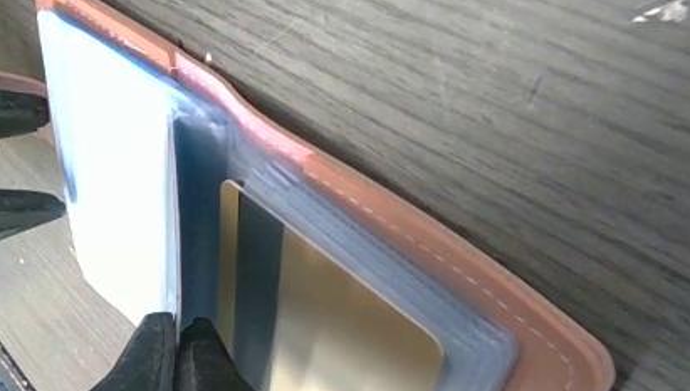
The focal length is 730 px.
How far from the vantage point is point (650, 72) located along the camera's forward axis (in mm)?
89

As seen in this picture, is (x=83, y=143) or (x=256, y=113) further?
(x=83, y=143)

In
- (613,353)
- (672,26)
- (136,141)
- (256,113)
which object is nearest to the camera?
(672,26)

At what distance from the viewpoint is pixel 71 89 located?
0.182 m

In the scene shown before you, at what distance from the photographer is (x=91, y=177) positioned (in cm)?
19.3

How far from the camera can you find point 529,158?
0.342 feet

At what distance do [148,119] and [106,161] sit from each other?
2.9 cm

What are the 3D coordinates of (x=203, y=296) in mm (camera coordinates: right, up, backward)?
(-35, -25, -175)

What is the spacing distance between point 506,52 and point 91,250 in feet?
0.499

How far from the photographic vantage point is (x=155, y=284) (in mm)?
195

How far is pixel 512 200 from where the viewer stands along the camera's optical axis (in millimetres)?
109

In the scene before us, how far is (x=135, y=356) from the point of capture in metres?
0.111

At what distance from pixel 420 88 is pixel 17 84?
15.6 centimetres

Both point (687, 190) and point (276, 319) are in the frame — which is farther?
point (276, 319)

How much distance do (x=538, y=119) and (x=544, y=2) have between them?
15mm

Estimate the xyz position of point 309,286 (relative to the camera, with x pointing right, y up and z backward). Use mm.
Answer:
(-7, -18, -144)

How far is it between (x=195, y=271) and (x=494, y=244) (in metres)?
0.082

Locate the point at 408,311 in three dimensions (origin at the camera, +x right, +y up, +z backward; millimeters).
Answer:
(10, -20, -128)

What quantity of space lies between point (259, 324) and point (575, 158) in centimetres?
8.6

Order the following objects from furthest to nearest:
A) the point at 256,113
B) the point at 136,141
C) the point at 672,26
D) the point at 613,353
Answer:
1. the point at 136,141
2. the point at 256,113
3. the point at 613,353
4. the point at 672,26

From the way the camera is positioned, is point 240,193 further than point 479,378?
Yes

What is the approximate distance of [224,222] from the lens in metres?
0.157

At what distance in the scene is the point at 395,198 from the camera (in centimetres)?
12.4
